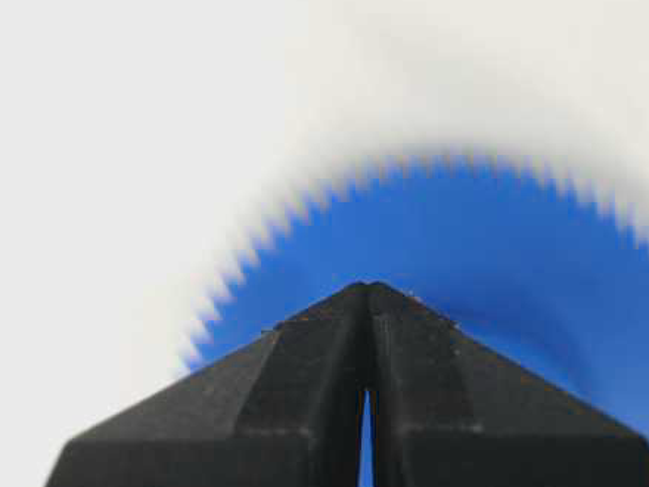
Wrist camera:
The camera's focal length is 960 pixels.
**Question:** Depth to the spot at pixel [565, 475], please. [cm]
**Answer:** 7.5cm from the camera.

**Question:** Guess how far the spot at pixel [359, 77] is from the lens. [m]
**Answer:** Somewhere near 0.200m.

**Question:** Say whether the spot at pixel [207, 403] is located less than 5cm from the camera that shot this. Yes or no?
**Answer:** no

